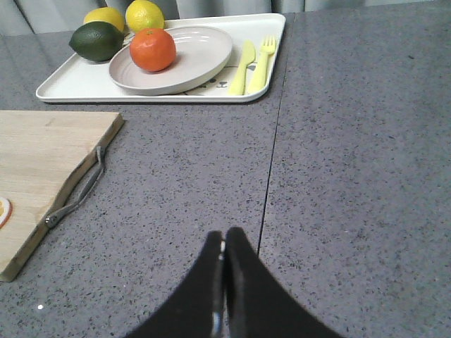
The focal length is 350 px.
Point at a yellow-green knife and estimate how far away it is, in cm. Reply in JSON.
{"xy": [248, 55], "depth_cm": 54.9}
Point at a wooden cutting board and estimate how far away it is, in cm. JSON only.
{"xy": [47, 147], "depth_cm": 43.8}
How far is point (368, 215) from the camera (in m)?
0.310
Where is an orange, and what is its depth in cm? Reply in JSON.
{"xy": [152, 46], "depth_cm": 52.2}
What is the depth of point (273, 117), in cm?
43.5
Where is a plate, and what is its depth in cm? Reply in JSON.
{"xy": [202, 47], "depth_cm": 60.7}
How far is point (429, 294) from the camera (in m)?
0.254
